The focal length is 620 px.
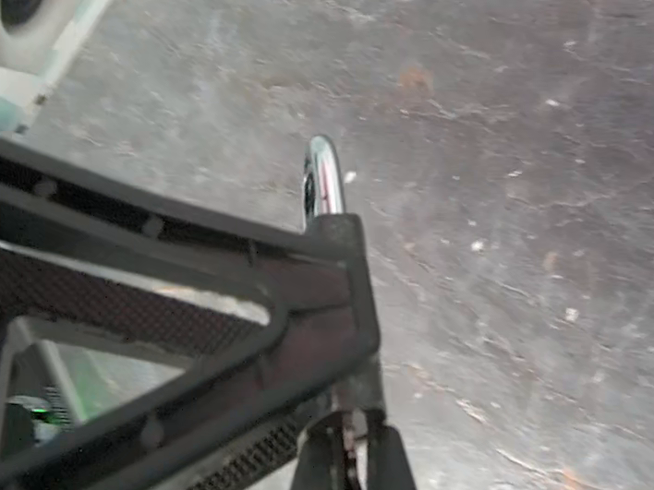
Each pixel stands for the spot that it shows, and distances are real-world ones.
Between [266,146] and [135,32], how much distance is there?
182 millimetres

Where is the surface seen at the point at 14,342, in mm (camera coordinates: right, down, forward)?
(-57, 15, 120)

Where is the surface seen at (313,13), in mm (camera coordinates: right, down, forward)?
(-9, -134, 363)

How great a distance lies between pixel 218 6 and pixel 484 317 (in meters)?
0.275

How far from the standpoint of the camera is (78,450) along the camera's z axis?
0.249 ft

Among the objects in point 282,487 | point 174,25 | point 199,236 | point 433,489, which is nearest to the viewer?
point 199,236

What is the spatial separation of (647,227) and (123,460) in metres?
0.221

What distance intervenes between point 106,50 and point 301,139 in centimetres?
22.7

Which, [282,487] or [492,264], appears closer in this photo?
[492,264]

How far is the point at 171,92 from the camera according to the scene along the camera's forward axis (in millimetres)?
422

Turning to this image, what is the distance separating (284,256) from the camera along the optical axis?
9.3cm

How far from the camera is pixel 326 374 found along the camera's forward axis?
8.7 cm

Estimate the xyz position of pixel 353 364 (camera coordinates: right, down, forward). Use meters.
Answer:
(0.004, 0.014, 0.088)

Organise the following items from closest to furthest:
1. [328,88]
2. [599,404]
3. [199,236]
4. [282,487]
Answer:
1. [199,236]
2. [599,404]
3. [282,487]
4. [328,88]

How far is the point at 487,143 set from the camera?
0.931ft

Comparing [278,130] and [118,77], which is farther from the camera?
[118,77]

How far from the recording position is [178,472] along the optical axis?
0.080 m

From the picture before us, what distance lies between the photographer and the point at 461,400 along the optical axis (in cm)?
26.9

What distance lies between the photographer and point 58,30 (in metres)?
0.150

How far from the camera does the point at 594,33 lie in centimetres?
26.4

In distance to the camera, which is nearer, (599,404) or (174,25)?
(599,404)

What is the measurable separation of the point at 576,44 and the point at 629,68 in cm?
2.6
